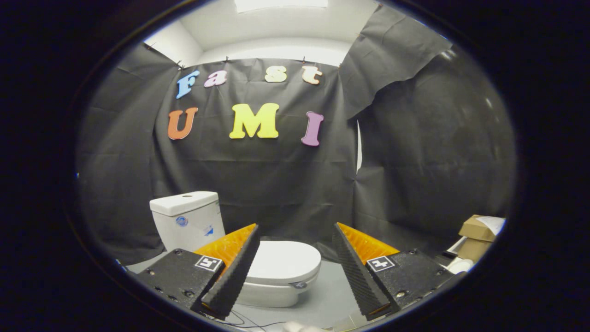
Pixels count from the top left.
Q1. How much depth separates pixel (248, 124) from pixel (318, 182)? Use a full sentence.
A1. With pixel (248, 124) set to zero depth, pixel (318, 182) sits at 17 centimeters.

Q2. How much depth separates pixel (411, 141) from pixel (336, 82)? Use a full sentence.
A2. With pixel (411, 141) set to zero depth, pixel (336, 82) sits at 64 centimeters.

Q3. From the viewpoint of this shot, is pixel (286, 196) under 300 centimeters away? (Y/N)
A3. Y

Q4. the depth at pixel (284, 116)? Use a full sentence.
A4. The distance from the camera to pixel (284, 116) is 115 centimeters.

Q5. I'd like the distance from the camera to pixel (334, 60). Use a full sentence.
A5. Relative to the camera, pixel (334, 60) sits at a depth of 114 centimeters.

